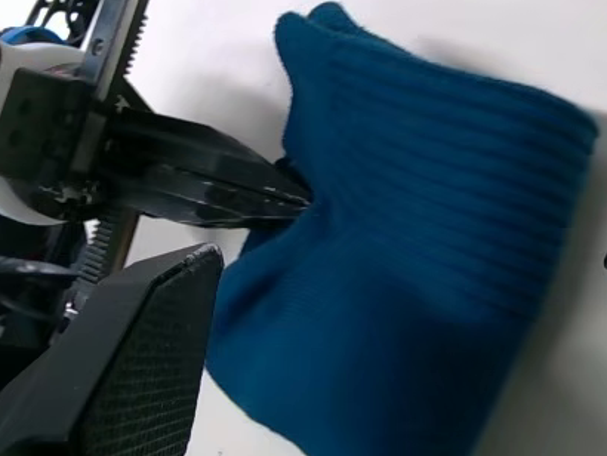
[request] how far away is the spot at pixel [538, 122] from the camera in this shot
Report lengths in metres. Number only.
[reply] 0.101
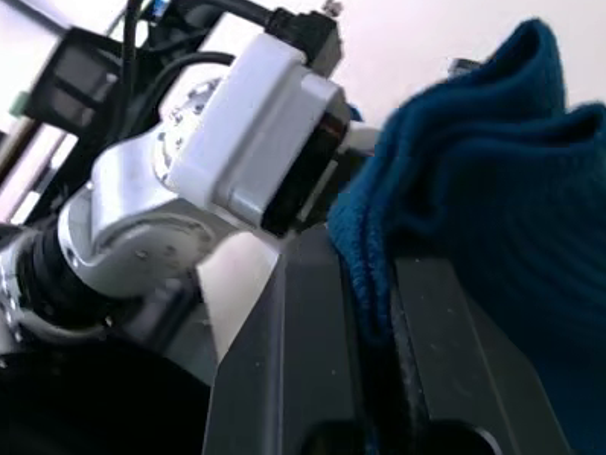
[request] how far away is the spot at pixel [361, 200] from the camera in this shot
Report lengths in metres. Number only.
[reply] 0.080
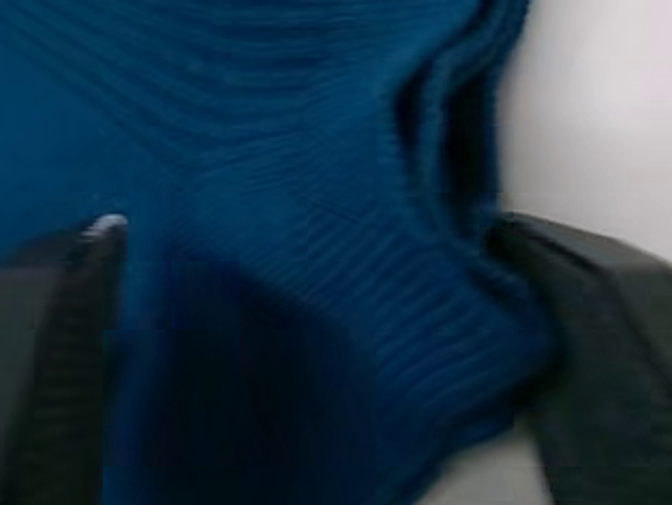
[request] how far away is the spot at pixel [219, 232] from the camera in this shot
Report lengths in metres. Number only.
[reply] 0.111
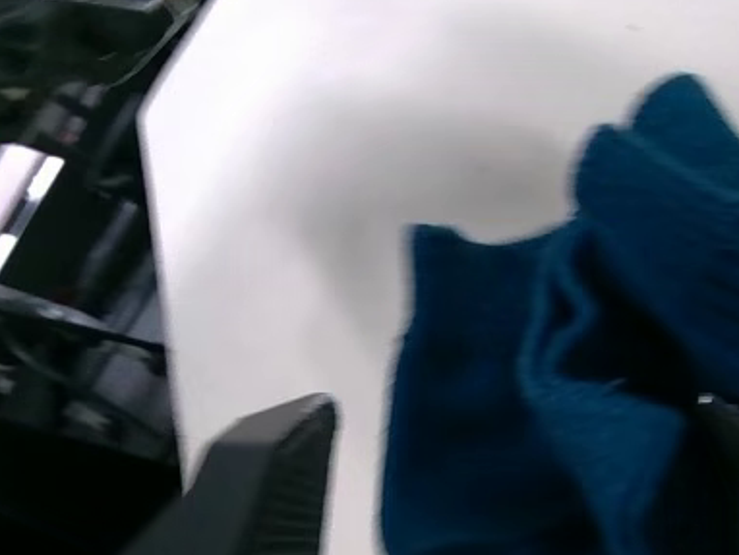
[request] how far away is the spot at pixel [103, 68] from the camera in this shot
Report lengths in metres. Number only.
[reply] 0.150
